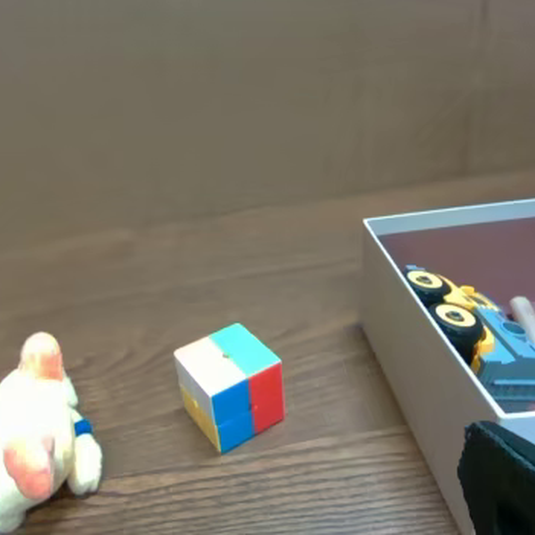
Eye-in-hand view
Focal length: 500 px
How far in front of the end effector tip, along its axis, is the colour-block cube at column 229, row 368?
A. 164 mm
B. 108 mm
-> A
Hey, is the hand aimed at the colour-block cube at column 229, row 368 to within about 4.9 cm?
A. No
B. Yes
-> A
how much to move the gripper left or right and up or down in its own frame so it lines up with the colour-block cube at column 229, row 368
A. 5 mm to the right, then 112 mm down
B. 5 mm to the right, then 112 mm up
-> A
